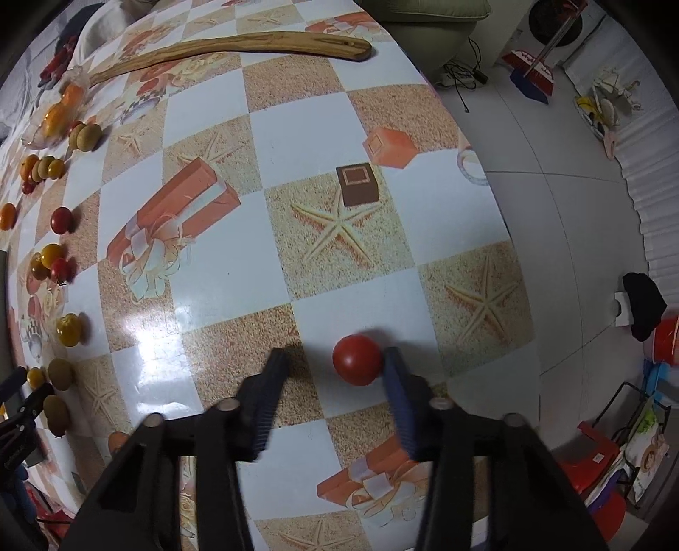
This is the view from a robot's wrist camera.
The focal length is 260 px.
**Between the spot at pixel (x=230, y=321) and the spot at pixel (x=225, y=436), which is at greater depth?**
The spot at pixel (x=230, y=321).

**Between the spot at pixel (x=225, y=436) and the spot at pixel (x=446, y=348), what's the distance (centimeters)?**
Around 10.8 cm.

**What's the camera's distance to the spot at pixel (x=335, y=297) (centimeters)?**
Around 12.7 cm.

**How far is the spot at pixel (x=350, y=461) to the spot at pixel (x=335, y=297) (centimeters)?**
Around 8.9 cm.

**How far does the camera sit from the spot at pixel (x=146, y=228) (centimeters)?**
Around 13.0 cm.

